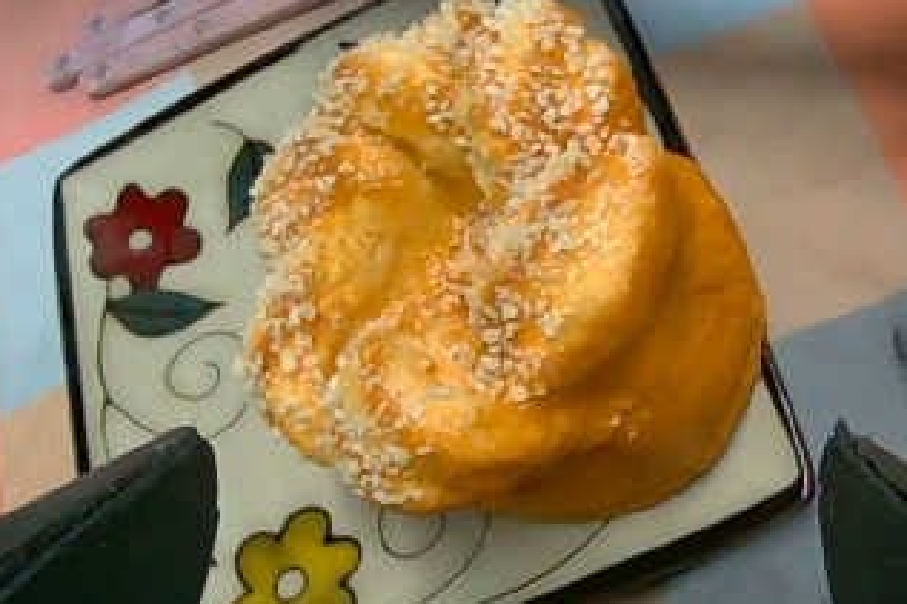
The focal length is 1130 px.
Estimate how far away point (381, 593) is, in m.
0.313
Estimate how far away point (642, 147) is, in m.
0.241
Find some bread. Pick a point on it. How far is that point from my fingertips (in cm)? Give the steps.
Where the fingertips would meet: at (517, 460), depth ≈ 14.9 cm
Bread: at (510, 319), depth ≈ 23.0 cm
Ahead = object depth - fingertip depth = 23.0 - 14.9 = 8.1 cm
Right of the fingertips ≈ -0.5 cm
Down from the fingertips ≈ -2.0 cm
Total distance = sqrt(ahead^2 + right^2 + down^2) = sqrt(8.1^2 + (-0.5)^2 + (-2.0)^2) = 8.4 cm
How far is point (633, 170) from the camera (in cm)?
23.6
